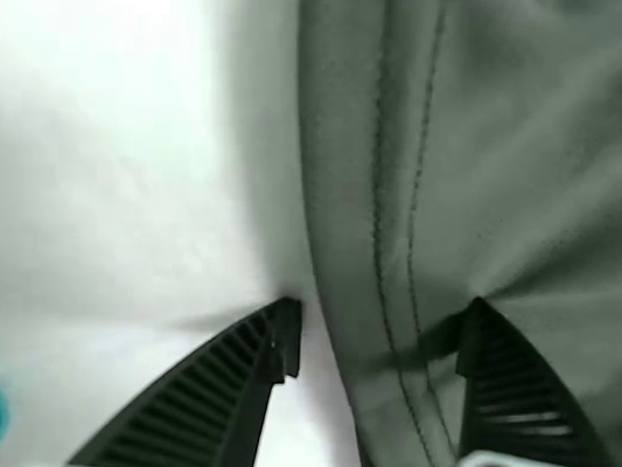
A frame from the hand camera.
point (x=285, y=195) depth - 0.117 m.
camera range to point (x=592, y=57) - 0.104 m.
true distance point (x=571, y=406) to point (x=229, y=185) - 0.076 m.
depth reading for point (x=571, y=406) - 0.088 m.
